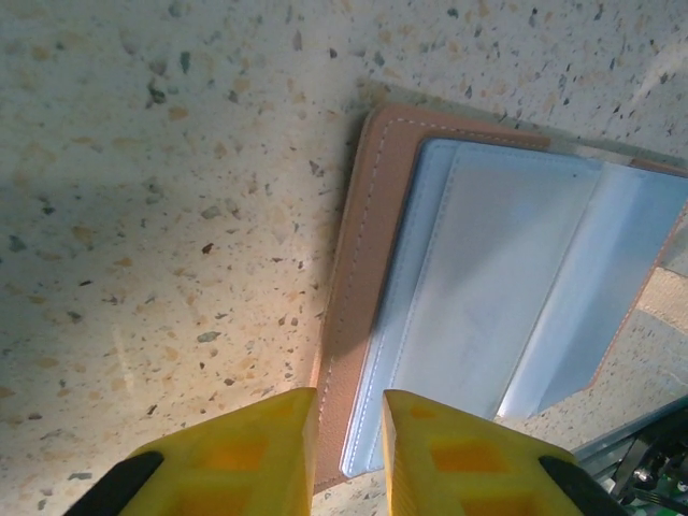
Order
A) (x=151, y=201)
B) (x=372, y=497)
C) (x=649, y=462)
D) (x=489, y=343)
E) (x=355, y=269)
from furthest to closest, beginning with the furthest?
(x=649, y=462) > (x=372, y=497) > (x=489, y=343) > (x=355, y=269) > (x=151, y=201)

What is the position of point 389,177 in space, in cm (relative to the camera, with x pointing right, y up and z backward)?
(0.9, 1.6, -8.5)

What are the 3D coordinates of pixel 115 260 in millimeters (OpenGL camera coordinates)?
(-39, -1, -71)

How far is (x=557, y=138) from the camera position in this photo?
117 mm

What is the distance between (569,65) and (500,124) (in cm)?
2.6

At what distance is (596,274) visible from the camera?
0.470 feet

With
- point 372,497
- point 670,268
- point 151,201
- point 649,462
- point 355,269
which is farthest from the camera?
point 649,462

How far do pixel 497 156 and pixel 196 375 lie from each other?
0.267 ft

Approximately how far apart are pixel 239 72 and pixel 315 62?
0.01m

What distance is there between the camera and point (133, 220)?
0.229 feet

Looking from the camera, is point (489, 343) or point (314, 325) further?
point (489, 343)

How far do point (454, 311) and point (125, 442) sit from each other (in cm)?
8.1

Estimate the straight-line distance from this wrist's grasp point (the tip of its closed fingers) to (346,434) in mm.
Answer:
25

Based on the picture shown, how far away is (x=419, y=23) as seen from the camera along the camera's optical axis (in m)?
0.08

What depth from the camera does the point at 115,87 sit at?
0.199ft

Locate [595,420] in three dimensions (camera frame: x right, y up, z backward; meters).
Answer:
(0.150, -0.098, -0.247)

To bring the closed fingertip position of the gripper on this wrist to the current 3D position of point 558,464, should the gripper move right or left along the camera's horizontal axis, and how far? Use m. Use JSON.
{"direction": "right", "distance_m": 0.030}

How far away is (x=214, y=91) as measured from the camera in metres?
0.07

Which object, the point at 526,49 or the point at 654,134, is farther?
the point at 654,134

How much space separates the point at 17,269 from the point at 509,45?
106 mm

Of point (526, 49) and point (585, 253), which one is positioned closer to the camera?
point (526, 49)

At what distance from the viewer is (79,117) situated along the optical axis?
0.06 metres

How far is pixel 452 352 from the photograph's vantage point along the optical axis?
0.381 feet

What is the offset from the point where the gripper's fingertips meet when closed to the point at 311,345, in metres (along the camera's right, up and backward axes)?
(-0.009, 0.013, -0.010)

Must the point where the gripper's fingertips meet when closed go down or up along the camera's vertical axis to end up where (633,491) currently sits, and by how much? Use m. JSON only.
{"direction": "down", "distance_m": 0.160}

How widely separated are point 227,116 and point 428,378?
0.09 m

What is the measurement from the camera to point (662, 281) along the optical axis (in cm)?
18.2
